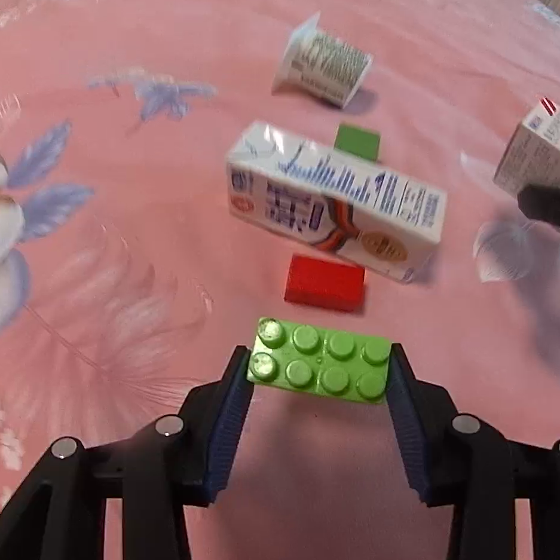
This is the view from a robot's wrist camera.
Prompt: If the camera fired its flash, would the red block located at (x=325, y=282) catch more of that light than the lime green studded brick located at (x=321, y=362)?
Response: no

Prompt: If pixel size alone were used to judge real size, would that method overestimate or underestimate the dark green cube located at (x=358, y=141) relative to the lime green studded brick located at (x=321, y=362)?
Response: underestimate

